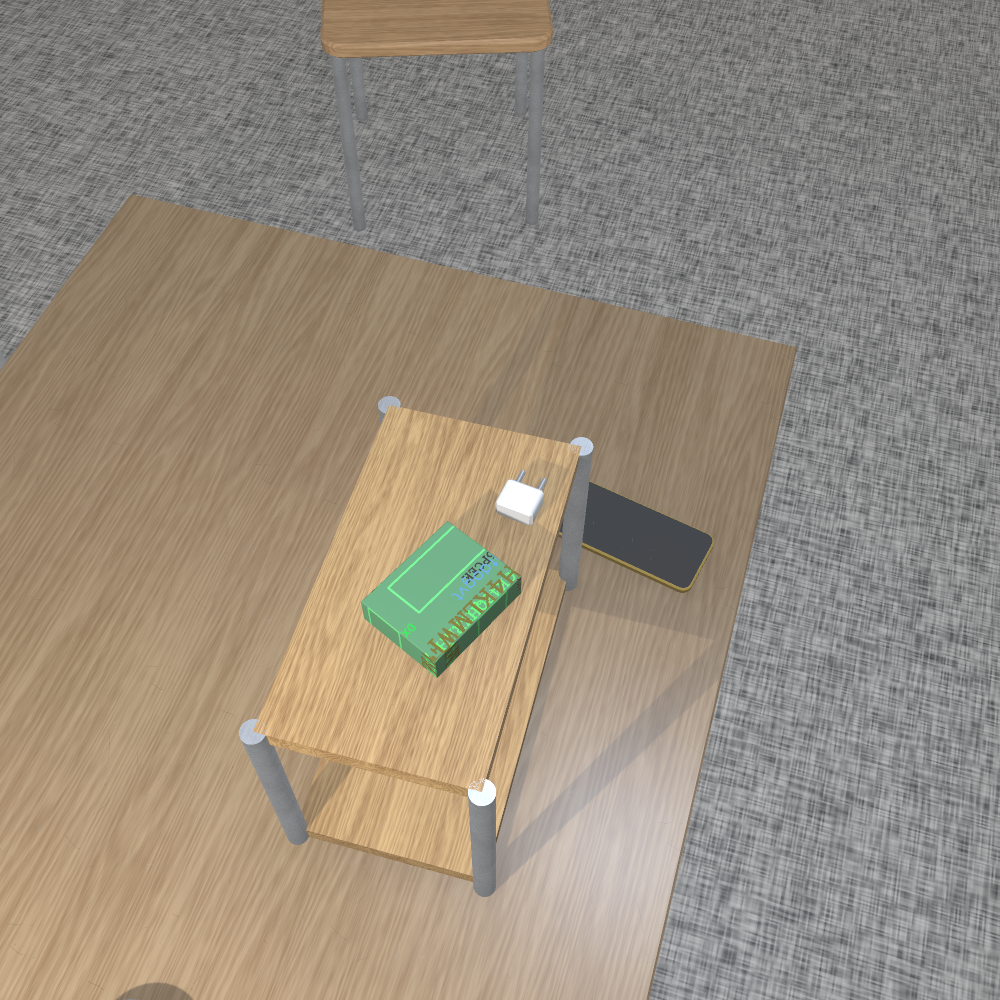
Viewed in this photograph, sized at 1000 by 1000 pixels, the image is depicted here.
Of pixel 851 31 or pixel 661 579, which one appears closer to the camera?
pixel 661 579

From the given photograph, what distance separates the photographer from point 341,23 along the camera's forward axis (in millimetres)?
2161

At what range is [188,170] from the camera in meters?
2.62

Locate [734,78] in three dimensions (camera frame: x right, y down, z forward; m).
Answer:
(0.579, -1.040, 2.814)

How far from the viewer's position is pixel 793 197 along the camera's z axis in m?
2.57

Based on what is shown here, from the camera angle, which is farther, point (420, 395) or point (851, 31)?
point (851, 31)

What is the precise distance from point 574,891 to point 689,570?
0.34 metres

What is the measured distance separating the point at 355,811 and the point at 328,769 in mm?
47

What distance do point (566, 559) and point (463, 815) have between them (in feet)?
0.85

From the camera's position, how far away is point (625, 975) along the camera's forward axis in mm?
938

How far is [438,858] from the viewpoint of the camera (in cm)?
97.4

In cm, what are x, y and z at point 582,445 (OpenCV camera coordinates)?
(7.0, -4.6, 96.1)

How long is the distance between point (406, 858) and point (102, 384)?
0.66 m

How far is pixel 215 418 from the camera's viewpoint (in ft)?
4.15

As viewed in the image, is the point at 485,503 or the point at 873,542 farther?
the point at 873,542

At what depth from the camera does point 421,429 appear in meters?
0.97

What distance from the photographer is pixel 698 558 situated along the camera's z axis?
1155mm

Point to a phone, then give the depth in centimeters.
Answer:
(643,539), 116.7 centimeters
